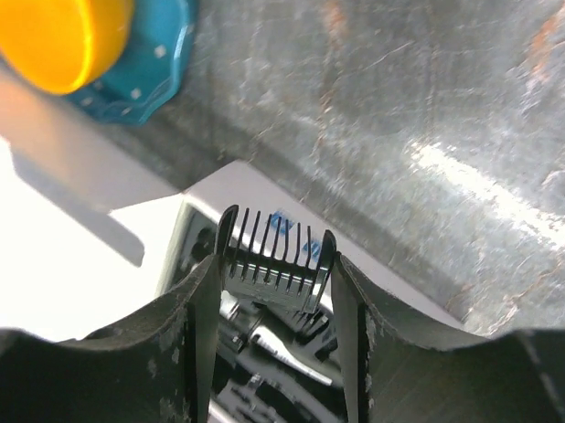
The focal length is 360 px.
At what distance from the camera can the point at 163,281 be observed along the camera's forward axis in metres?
0.312

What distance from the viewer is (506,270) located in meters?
0.216

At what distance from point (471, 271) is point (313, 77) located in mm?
158

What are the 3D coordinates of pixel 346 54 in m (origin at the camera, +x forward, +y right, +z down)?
(0.199, 0.036, -0.088)

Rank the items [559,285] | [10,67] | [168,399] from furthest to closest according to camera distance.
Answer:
1. [10,67]
2. [559,285]
3. [168,399]

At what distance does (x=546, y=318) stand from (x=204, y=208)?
0.737 feet

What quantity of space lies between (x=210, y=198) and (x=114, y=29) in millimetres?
115

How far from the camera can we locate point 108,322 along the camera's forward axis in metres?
0.400

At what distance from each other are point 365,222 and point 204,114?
0.472 ft

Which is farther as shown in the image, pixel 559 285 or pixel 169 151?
pixel 169 151

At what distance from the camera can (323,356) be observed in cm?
26.7

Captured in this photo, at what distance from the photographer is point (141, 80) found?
27.0cm

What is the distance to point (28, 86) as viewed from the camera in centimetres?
24.3

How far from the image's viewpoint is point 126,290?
340 mm

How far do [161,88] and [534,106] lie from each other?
22.9 centimetres

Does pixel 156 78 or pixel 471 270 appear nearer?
pixel 471 270

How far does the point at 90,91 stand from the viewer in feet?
0.964

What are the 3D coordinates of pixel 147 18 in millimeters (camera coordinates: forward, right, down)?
(239, -91, -130)

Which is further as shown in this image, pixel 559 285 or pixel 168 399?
pixel 559 285

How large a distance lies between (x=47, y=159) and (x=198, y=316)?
167 mm

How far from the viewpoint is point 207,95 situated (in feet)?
0.854

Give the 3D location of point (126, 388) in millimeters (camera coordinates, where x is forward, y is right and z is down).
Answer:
(53, -23, 27)

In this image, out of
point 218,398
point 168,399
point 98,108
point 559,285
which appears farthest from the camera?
point 218,398
